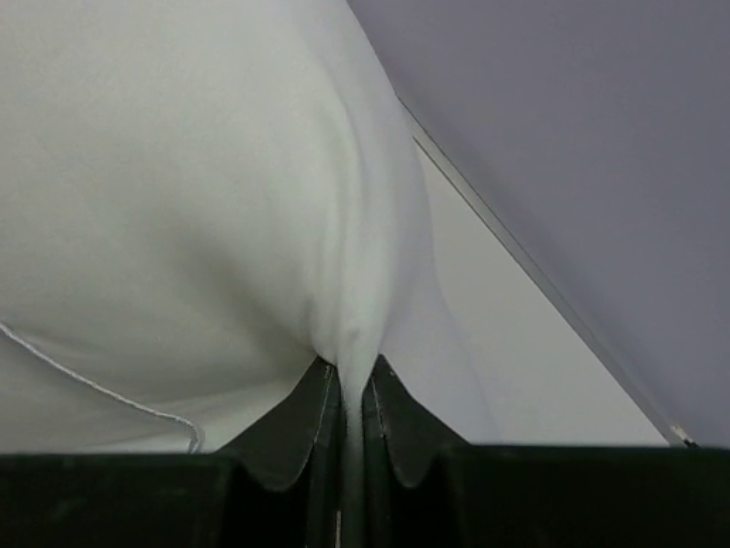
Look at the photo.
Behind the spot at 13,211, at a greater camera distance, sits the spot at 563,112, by 0.43 m.
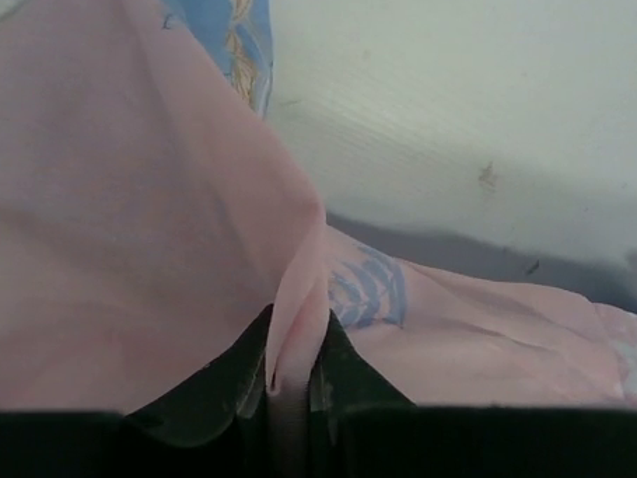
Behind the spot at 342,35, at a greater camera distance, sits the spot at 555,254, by 0.14 m.
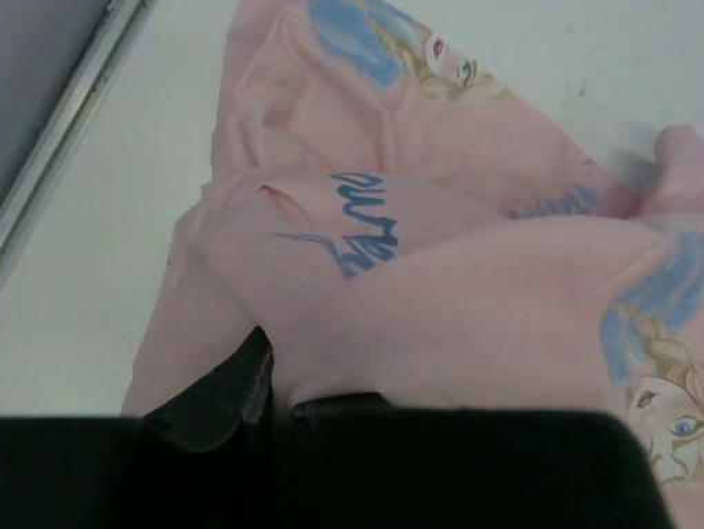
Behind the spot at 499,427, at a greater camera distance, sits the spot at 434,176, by 0.33 m.
